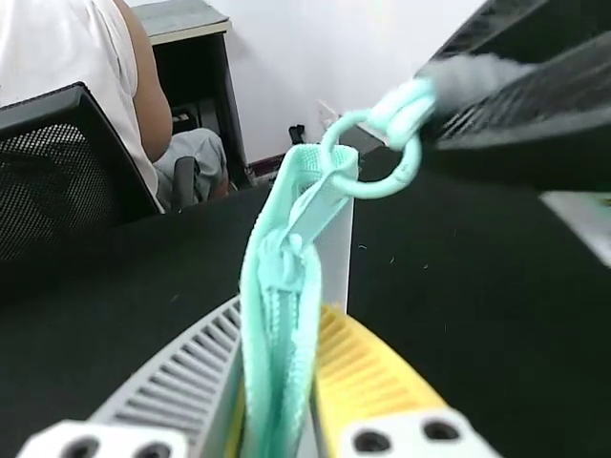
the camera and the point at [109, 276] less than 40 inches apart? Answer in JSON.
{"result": true}
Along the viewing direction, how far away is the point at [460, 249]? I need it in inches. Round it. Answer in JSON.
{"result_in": 16}
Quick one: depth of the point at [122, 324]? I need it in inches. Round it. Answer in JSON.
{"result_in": 17}
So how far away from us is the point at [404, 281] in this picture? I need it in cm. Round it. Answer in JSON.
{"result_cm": 40}
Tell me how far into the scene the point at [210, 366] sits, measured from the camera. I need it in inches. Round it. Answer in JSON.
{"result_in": 4}
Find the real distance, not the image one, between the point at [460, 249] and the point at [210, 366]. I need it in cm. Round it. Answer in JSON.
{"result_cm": 36}
